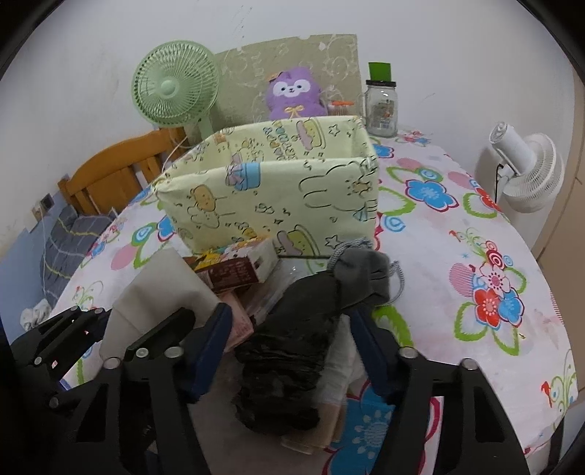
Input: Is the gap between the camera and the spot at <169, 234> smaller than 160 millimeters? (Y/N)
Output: N
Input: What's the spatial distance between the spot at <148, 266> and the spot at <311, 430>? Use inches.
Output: Roughly 5.7 inches in a straight line.
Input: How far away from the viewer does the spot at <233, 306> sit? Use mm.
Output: It's 150 millimeters away.
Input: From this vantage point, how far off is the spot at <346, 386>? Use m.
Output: It's 0.113 meters away.
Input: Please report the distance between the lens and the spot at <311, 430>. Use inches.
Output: It's about 3.8 inches away.
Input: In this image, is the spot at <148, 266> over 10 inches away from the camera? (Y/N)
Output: N
